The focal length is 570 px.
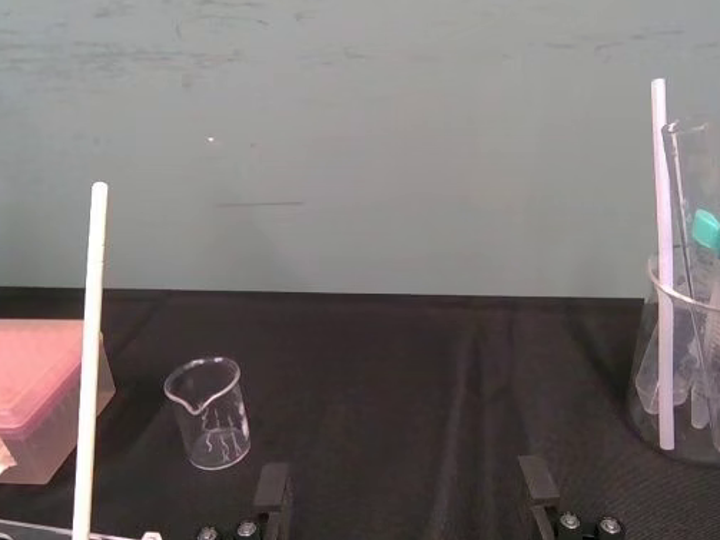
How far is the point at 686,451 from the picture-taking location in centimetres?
29.3

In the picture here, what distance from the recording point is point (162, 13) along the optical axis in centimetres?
65.6

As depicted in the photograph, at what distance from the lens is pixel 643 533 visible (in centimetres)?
25.6

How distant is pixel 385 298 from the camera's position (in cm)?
45.7

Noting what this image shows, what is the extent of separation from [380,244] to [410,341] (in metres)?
0.36

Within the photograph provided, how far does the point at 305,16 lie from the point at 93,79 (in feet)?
0.92

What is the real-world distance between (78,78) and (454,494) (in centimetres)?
67.8

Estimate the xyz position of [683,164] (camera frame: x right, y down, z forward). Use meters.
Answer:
(0.147, -0.048, 0.252)

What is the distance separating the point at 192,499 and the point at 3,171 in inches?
26.84

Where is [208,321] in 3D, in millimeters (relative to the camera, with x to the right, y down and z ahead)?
(-119, 40, 443)

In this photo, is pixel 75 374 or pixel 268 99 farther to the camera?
pixel 268 99

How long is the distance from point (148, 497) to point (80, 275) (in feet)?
2.11

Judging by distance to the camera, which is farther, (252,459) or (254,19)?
(254,19)

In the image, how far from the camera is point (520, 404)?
33.9 centimetres

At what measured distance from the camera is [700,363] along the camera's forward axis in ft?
0.91

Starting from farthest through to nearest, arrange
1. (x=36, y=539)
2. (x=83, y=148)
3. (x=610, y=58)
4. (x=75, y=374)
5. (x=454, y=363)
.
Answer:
1. (x=83, y=148)
2. (x=610, y=58)
3. (x=454, y=363)
4. (x=75, y=374)
5. (x=36, y=539)

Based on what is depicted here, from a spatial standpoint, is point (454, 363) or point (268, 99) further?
point (268, 99)

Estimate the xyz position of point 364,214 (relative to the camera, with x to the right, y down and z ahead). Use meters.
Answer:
(0.006, -0.072, 0.737)

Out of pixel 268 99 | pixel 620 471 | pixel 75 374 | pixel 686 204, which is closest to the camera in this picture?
pixel 686 204

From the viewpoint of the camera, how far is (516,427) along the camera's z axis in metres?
0.32

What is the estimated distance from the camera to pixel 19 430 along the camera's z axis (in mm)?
283

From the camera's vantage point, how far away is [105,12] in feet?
2.18

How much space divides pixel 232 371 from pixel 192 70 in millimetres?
495
